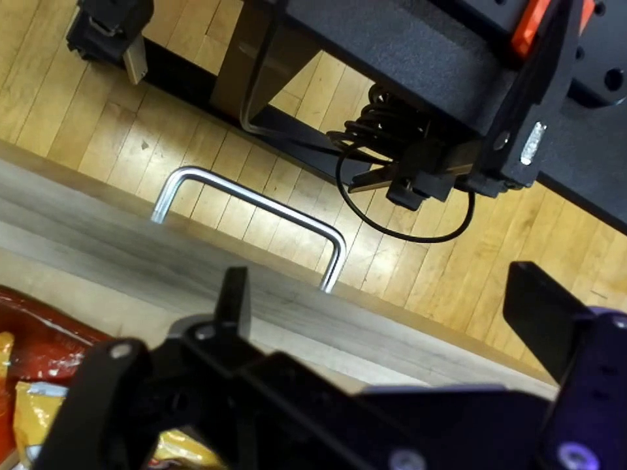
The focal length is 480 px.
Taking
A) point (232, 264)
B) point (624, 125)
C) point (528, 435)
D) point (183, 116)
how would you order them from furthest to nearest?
point (183, 116) > point (624, 125) > point (232, 264) > point (528, 435)

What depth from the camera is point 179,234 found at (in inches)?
7.05

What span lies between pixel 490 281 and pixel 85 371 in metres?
1.170

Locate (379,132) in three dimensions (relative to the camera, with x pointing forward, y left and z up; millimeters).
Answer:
(327, -44, 69)

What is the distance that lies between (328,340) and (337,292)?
24 millimetres

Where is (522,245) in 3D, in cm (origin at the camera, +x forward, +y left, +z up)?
(118.5, -50.1, -2.4)

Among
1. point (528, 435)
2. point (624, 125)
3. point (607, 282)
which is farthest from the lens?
point (607, 282)

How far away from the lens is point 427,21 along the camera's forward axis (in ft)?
0.737

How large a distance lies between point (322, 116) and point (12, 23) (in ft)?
2.002

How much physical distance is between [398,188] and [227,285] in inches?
7.46

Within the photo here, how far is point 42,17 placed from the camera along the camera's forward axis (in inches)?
33.58

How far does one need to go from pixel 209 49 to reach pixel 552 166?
0.866 meters

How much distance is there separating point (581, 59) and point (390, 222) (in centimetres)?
86.4

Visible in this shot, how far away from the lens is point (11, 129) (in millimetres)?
854

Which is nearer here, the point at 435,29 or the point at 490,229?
the point at 435,29

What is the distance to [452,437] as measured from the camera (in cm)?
8.7

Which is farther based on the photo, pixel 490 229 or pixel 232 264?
pixel 490 229

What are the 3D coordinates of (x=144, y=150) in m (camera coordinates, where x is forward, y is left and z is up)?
(0.925, 0.332, 0.167)

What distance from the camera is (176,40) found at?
0.950m

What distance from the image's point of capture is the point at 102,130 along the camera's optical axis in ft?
2.953

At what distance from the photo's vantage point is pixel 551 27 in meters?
0.203

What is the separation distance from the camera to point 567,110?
0.251m

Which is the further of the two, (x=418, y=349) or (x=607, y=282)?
(x=607, y=282)
